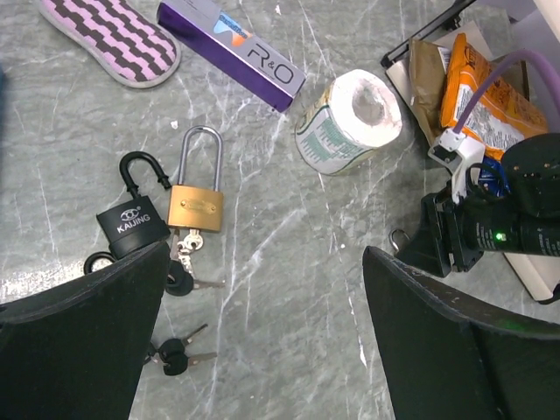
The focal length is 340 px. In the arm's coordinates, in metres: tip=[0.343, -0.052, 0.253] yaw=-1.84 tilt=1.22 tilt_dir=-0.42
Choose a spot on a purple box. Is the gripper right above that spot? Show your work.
Purple box: pixel (232, 52)
Going straight down, the gripper lands at: (187, 291)
Error right in the image ~ 0.020 m
Error up in the image ~ 0.275 m
Image right, in the arm's axes = (cos(yaw), sin(yaw)) = (cos(-1.84), sin(-1.84)) = (-0.266, -0.964)
Image up, in the arm's axes = (-sin(yaw), cos(yaw)) = (0.964, -0.266)
Move = error right * image right + error up * image up = 0.020 * (-0.266, -0.964) + 0.275 * (0.964, -0.266) = (0.260, -0.092) m
Goal = tip + move = (0.343, -0.052) + (0.260, -0.092) = (0.603, -0.144) m
Length of the move = sqrt(0.260**2 + (-0.092)**2) = 0.276 m
Lined up (within 0.02 m)? 0.276 >= 0.02, so no
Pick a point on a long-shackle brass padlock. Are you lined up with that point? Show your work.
Long-shackle brass padlock: pixel (197, 207)
Going straight down, the gripper lands at: (187, 291)
Error right in the image ~ 0.000 m
Error up in the image ~ 0.087 m
Image right, in the arm's axes = (cos(yaw), sin(yaw)) = (cos(-1.84), sin(-1.84)) = (-0.266, -0.964)
Image up, in the arm's axes = (-sin(yaw), cos(yaw)) = (0.964, -0.266)
Move = error right * image right + error up * image up = 0.000 * (-0.266, -0.964) + 0.087 * (0.964, -0.266) = (0.084, -0.023) m
Goal = tip + move = (0.343, -0.052) + (0.084, -0.023) = (0.427, -0.075) m
Length of the move = sqrt(0.084**2 + (-0.023)**2) = 0.087 m
Lined up (within 0.02 m)? 0.087 >= 0.02, so no
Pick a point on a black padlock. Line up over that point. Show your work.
Black padlock: pixel (132, 226)
Going straight down, the gripper lands at: (187, 291)
Error right in the image ~ -0.061 m
Error up in the image ~ 0.057 m
Image right, in the arm's axes = (cos(yaw), sin(yaw)) = (cos(-1.84), sin(-1.84)) = (-0.266, -0.964)
Image up, in the arm's axes = (-sin(yaw), cos(yaw)) = (0.964, -0.266)
Move = error right * image right + error up * image up = -0.061 * (-0.266, -0.964) + 0.057 * (0.964, -0.266) = (0.071, 0.044) m
Goal = tip + move = (0.343, -0.052) + (0.071, 0.044) = (0.414, -0.008) m
Length of the move = sqrt(0.071**2 + 0.044**2) = 0.084 m
Already lined up (within 0.02 m)? 0.084 >= 0.02, so no
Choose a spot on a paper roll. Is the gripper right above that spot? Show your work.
Paper roll: pixel (350, 122)
Going straight down, the gripper lands at: (187, 291)
Error right in the image ~ 0.148 m
Error up in the image ~ 0.183 m
Image right, in the arm's axes = (cos(yaw), sin(yaw)) = (cos(-1.84), sin(-1.84)) = (-0.266, -0.964)
Image up, in the arm's axes = (-sin(yaw), cos(yaw)) = (0.964, -0.266)
Move = error right * image right + error up * image up = 0.148 * (-0.266, -0.964) + 0.183 * (0.964, -0.266) = (0.137, -0.191) m
Goal = tip + move = (0.343, -0.052) + (0.137, -0.191) = (0.480, -0.243) m
Length of the move = sqrt(0.137**2 + (-0.191)**2) = 0.235 m
Lined up (within 0.02 m)? 0.235 >= 0.02, so no
